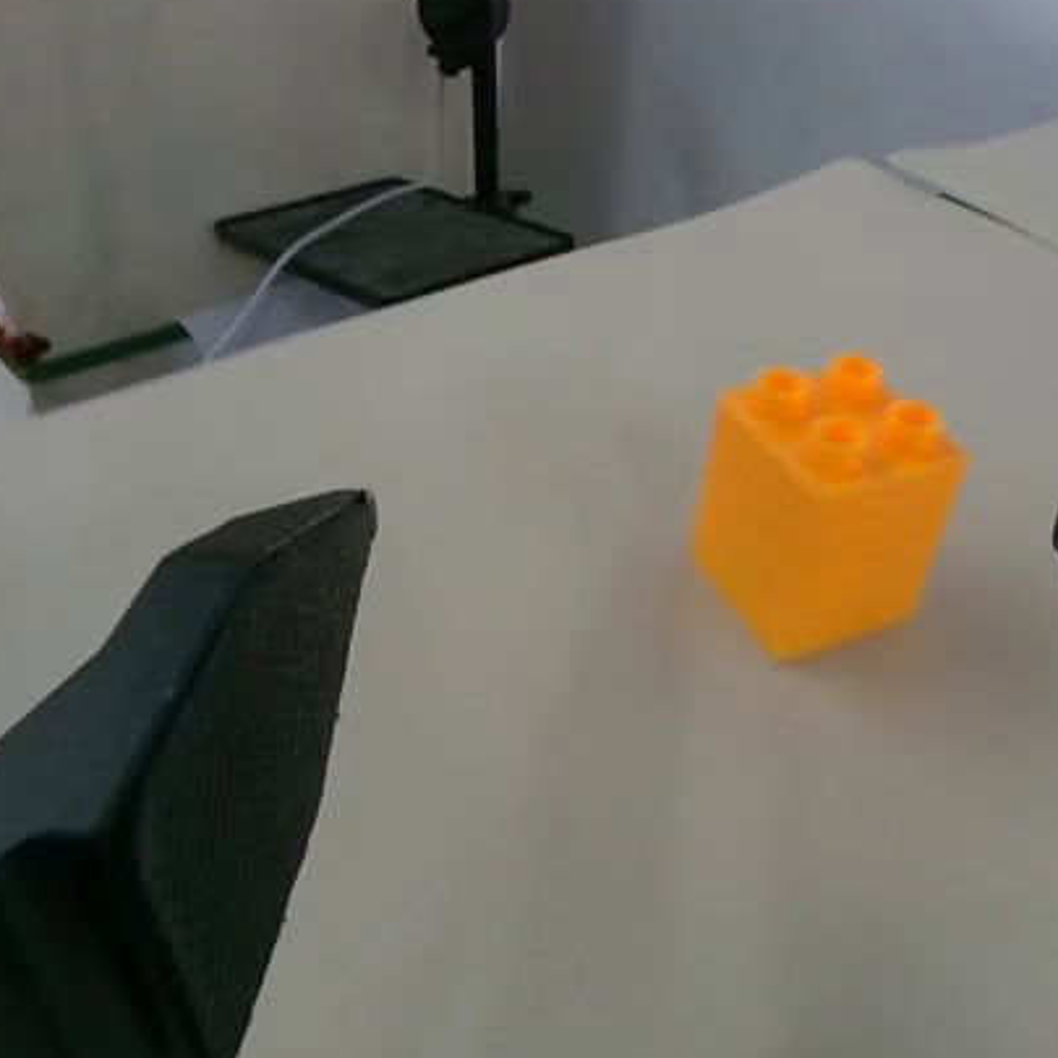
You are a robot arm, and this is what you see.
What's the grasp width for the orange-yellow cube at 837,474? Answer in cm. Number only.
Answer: 4.6
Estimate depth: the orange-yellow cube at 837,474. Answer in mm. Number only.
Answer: 180
